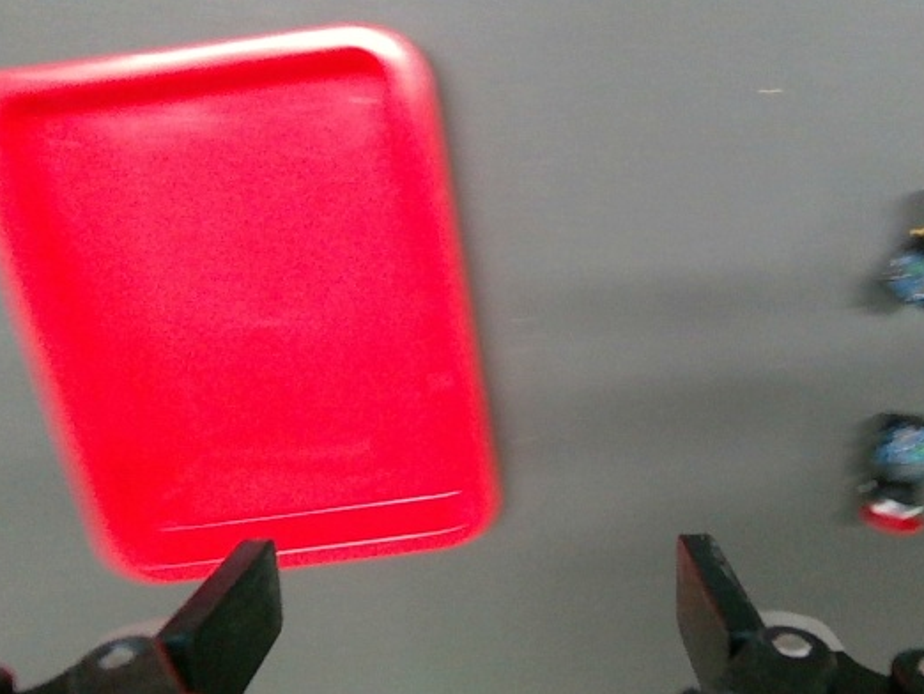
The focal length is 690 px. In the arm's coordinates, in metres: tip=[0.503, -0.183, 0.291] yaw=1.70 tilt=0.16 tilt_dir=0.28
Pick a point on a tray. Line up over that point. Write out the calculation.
Tray: pixel (457, 333)
Going straight down, the gripper lands at: (496, 307)
Error right in the picture ≈ -0.023 m
Error up in the picture ≈ -0.010 m
Picture right, in the arm's axes = (cos(yaw), sin(yaw)) = (cos(1.70), sin(1.70)) = (-0.129, 0.992)
Picture up, in the arm's axes = (-sin(yaw), cos(yaw)) = (-0.992, -0.129)
Move = error right × picture right + error up × picture up = -0.023 × (-0.129, 0.992) + (-0.010) × (-0.992, -0.129) = (0.013, -0.022) m
Goal = tip + move = (0.503, -0.183) + (0.013, -0.022) = (0.516, -0.205) m
Distance to move = √(0.013² + (-0.022)²) = 0.026 m
Lined up before the move (within 0.02 m)? 0.026 ≥ 0.02, so no
